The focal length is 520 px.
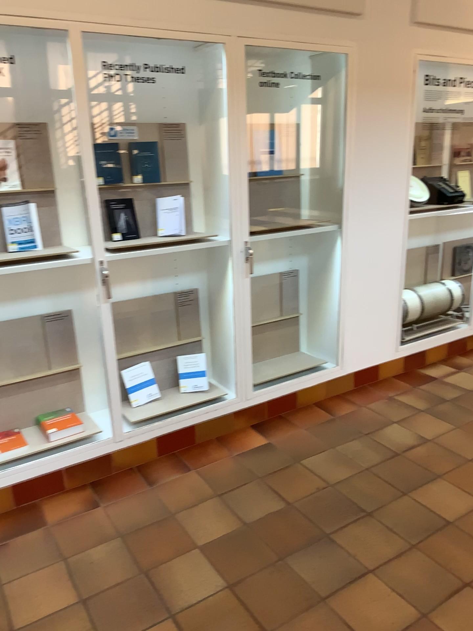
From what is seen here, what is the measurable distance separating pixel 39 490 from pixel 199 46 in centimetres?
239

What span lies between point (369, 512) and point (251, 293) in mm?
1583

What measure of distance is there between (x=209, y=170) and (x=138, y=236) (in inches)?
23.1

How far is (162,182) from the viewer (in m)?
2.94

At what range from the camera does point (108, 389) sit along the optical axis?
268 centimetres

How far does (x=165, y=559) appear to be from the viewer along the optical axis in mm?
2150

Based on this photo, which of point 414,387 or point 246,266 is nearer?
point 246,266

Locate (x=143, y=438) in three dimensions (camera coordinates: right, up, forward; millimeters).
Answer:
(-504, -708, 2850)

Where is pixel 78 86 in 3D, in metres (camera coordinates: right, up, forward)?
(-0.77, 1.09, 2.56)

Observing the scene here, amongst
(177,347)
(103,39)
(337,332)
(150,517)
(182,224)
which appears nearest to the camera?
(150,517)

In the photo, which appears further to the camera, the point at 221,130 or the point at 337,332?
the point at 337,332

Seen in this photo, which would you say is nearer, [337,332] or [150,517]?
[150,517]

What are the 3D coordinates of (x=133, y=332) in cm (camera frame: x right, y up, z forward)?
(-60, -14, 307)

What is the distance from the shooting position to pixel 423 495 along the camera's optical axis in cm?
248

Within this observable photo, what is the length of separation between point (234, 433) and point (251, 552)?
3.17 ft

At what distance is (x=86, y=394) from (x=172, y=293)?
77 cm

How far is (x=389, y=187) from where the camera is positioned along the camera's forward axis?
3451 millimetres

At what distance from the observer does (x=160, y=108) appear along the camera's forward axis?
2885 mm

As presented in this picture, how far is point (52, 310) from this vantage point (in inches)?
110

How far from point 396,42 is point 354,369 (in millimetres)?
2102

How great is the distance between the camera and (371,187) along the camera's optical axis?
11.1 ft

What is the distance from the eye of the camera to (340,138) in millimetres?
3154

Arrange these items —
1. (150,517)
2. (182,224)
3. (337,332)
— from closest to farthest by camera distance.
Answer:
(150,517) → (182,224) → (337,332)
